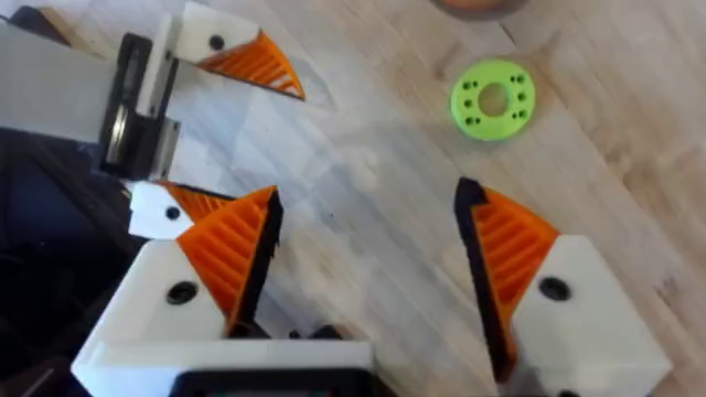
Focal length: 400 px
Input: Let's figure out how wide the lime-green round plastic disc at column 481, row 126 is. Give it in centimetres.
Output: roughly 9.0 cm
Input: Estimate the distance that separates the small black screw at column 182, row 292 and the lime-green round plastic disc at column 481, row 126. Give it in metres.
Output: It's about 0.376 m.
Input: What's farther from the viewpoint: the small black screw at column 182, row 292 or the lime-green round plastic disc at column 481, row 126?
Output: The lime-green round plastic disc lies farther out.
